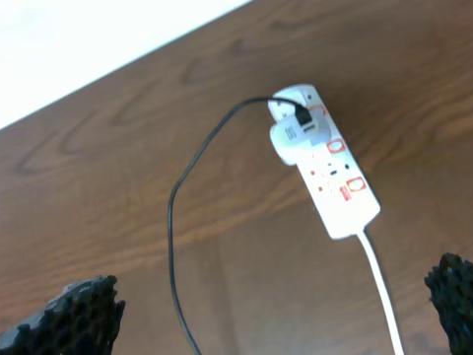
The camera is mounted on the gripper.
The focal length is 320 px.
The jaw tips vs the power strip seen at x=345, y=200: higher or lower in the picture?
In the picture, the jaw tips appear lower than the power strip seen at x=345, y=200.

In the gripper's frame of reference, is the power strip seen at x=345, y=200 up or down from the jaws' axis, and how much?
Go 4 in down.

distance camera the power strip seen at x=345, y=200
It's roughly 15 in from the lens.

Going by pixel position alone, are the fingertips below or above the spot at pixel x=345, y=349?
The fingertips appear above the spot at pixel x=345, y=349 in the picture.

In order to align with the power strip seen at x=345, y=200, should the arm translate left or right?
My answer: right.

